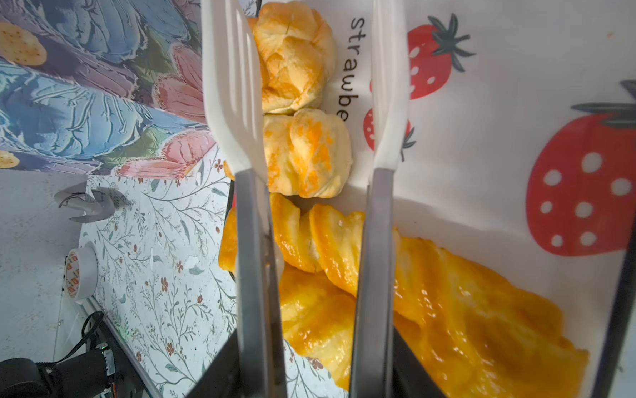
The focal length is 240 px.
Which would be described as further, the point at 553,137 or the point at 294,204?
the point at 294,204

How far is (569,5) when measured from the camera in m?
0.122

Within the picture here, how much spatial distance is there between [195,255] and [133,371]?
0.226 meters

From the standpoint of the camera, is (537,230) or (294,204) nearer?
(537,230)

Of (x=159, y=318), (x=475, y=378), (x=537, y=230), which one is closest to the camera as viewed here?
(x=475, y=378)

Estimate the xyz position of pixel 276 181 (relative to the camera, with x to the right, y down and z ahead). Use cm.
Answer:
(-3.0, -1.2, 17.0)

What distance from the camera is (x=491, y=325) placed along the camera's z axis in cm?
10.7

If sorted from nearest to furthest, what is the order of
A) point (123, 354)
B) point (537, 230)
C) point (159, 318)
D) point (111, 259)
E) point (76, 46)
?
point (537, 230)
point (76, 46)
point (159, 318)
point (123, 354)
point (111, 259)

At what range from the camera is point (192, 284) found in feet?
0.985

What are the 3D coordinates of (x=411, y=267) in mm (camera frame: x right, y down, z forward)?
(52, 35, 134)

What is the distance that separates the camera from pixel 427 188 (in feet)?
0.520

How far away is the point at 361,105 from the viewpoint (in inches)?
7.19

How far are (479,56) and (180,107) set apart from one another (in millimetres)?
243

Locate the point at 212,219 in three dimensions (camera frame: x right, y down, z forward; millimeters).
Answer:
(-124, 22, 282)

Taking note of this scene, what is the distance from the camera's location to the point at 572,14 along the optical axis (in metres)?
0.121

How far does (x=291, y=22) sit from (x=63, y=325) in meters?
0.770

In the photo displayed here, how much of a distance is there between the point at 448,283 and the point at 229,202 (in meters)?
0.206

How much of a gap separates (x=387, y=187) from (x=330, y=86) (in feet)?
0.504

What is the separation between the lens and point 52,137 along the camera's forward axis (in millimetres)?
186

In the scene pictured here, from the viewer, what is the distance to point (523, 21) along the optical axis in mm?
132

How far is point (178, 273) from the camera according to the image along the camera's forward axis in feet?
1.041

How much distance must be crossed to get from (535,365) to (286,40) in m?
0.210
